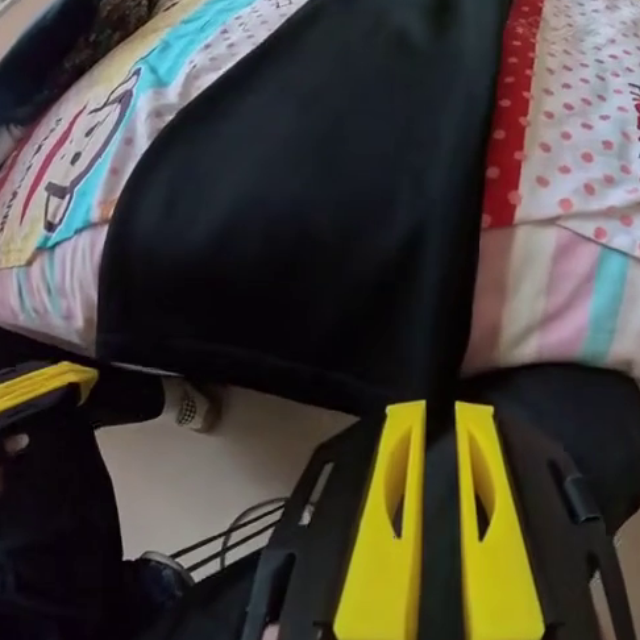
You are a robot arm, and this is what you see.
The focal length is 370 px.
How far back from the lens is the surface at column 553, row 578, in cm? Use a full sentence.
The surface at column 553, row 578 is at a depth of 4.6 centimetres.

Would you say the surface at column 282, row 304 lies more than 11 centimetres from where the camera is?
yep

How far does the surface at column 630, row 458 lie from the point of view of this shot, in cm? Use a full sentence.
The camera is separated from the surface at column 630, row 458 by 16.7 centimetres.

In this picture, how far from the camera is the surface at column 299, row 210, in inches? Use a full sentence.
The surface at column 299, row 210 appears at a camera distance of 9.7 inches.

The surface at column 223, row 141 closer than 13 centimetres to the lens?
nope

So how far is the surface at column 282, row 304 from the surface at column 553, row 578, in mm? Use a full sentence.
The Euclidean distance from the surface at column 282, row 304 to the surface at column 553, row 578 measures 222 millimetres.

